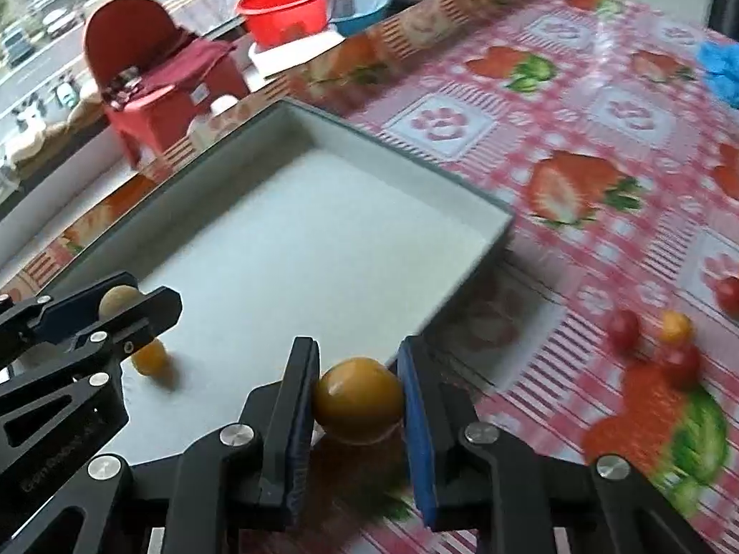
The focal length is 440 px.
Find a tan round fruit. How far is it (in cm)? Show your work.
Pixel: (356, 399)
Endpoints: (327, 433), (390, 370)
Size in pixels = √((390 − 327)² + (433 − 370)²) = 89 px
Actual size ≈ 2.2 cm
Distance from the camera = focal length × actual size ÷ size in pixels = 440 × 2.2 ÷ 89 = 10.9 cm
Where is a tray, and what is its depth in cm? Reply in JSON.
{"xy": [301, 227], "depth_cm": 29.5}
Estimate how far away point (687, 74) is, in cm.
35.8
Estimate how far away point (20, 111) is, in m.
1.477
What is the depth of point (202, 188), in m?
0.324
